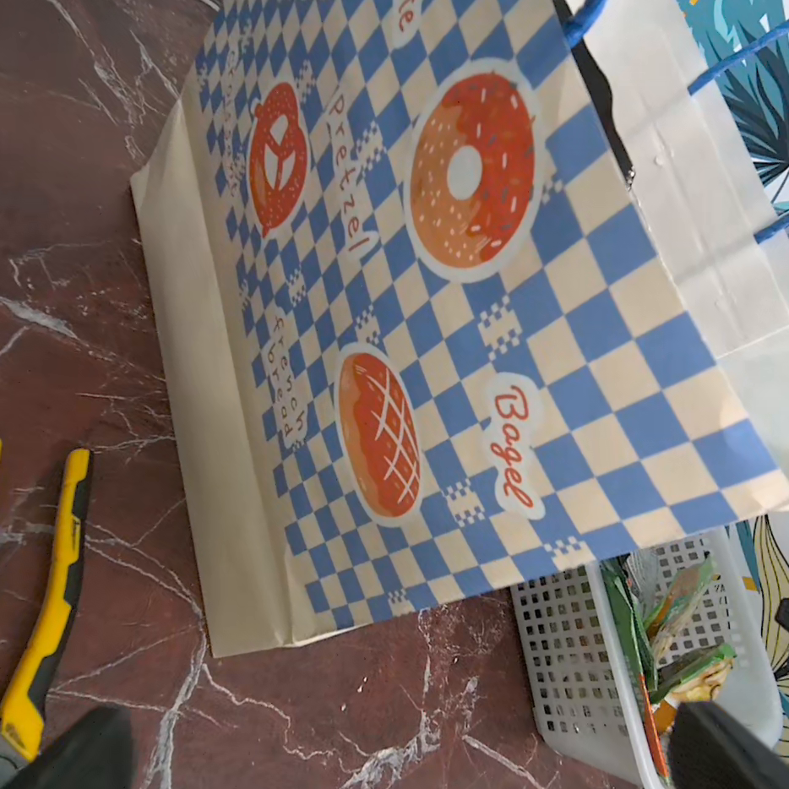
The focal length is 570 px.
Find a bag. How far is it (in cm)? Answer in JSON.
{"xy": [461, 401], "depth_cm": 15.6}
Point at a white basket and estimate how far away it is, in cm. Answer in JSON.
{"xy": [590, 726], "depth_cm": 38.9}
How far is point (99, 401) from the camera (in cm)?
30.4
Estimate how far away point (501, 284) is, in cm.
14.2
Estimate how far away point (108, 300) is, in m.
0.327
